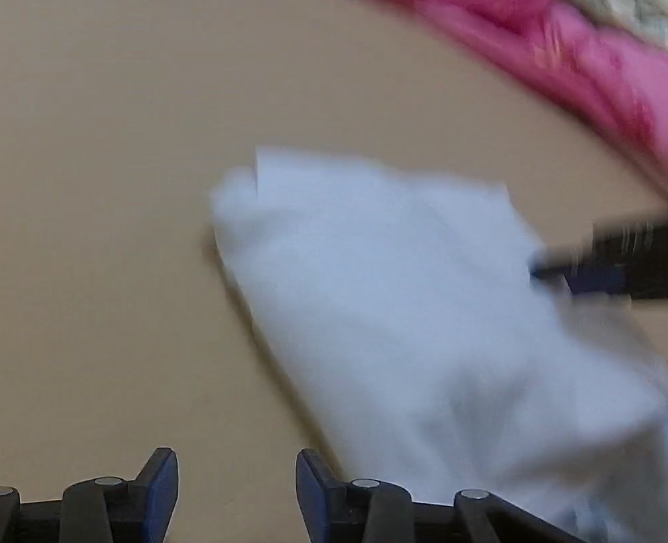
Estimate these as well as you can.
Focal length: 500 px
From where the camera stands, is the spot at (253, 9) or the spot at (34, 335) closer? The spot at (34, 335)
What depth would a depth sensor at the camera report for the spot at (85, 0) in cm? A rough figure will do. 67 centimeters
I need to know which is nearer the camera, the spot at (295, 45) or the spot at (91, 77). The spot at (91, 77)
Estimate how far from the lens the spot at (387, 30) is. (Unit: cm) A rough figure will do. 96 centimeters
